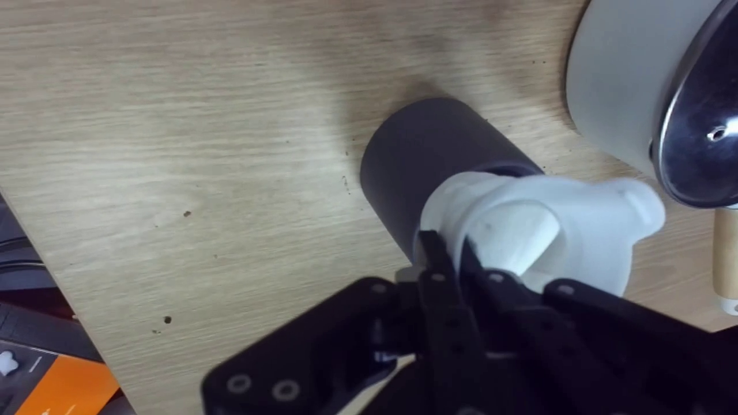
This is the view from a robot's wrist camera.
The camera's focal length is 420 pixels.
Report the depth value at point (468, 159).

21.0 centimeters

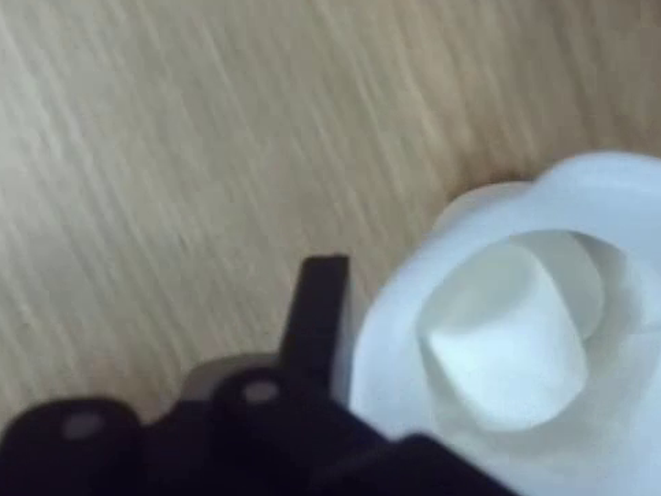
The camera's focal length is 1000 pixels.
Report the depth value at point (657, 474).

19.9 centimeters

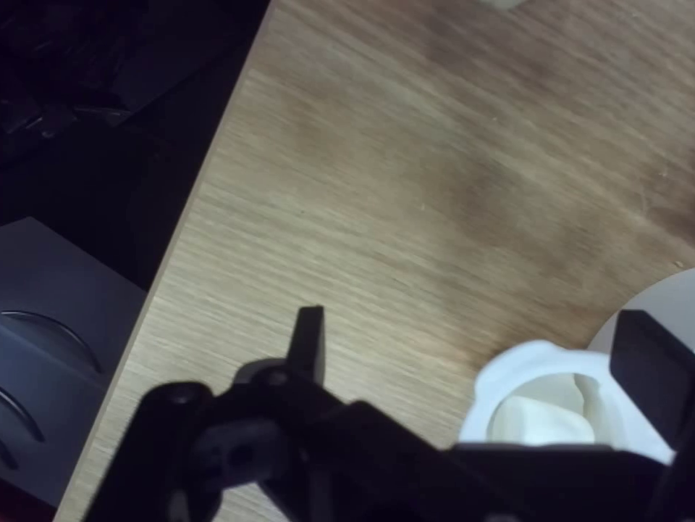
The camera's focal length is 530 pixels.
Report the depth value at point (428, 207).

22.3 centimeters

